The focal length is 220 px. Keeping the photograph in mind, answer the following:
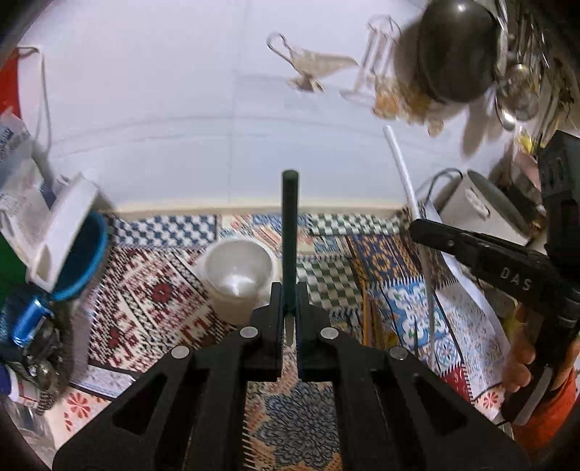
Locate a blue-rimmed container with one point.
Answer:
(85, 253)

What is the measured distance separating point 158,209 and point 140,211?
0.039m

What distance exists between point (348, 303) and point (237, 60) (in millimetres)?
399

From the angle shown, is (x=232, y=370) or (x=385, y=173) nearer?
(x=232, y=370)

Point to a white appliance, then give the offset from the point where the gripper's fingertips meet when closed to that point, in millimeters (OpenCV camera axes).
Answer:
(479, 206), offset (394, -92, 209)

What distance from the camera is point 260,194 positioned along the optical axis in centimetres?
40.2

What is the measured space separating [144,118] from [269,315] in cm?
32.3

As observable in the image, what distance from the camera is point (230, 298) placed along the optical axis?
22.2 centimetres

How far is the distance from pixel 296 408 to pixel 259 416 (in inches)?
1.96

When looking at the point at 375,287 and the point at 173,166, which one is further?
the point at 375,287

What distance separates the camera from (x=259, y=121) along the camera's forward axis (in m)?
0.297

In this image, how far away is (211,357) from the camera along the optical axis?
68 millimetres

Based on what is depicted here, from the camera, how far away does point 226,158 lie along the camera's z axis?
0.332 m

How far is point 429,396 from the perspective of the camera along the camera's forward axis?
0.149 ft

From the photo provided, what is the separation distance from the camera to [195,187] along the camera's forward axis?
0.357 m

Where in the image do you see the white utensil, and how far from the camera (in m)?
(400, 166), 0.169 m

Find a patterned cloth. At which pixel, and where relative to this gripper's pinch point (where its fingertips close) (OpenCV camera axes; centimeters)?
[398, 275], offset (21.9, 5.0, 27.6)

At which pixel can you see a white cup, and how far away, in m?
(237,275), 0.287 m

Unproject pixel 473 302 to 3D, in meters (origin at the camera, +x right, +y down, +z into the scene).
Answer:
(0.353, 0.132, 0.305)

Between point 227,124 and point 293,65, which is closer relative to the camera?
point 293,65

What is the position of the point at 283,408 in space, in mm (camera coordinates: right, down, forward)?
(-9, 222, 219)

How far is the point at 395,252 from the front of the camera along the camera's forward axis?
0.452 meters

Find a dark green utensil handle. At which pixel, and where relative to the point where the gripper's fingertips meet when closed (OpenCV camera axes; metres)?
[290,232], offset (0.000, -0.035, -0.040)
